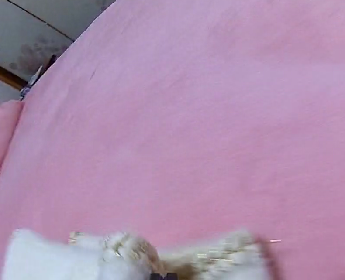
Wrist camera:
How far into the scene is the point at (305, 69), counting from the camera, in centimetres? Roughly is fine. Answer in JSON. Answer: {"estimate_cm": 20}
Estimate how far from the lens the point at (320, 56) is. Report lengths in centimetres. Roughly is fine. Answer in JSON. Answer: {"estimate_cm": 19}
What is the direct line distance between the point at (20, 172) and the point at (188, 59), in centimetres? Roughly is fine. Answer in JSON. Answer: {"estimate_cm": 59}
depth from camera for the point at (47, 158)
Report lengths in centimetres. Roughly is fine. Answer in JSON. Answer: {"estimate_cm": 52}
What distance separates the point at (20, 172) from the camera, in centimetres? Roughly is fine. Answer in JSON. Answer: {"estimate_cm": 66}
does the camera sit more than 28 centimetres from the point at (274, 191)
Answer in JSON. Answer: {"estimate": false}
